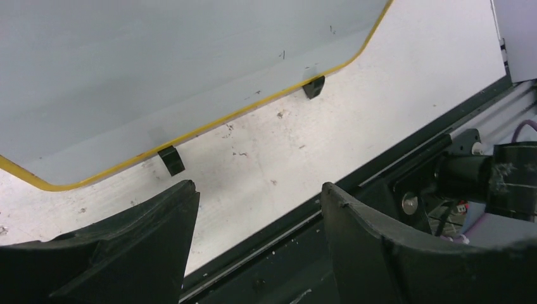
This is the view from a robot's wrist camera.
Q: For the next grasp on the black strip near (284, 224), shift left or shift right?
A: Right.
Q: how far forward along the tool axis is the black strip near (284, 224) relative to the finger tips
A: 0.047 m.
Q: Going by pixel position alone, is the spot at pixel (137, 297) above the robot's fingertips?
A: No.
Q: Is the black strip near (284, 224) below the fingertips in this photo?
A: Yes.
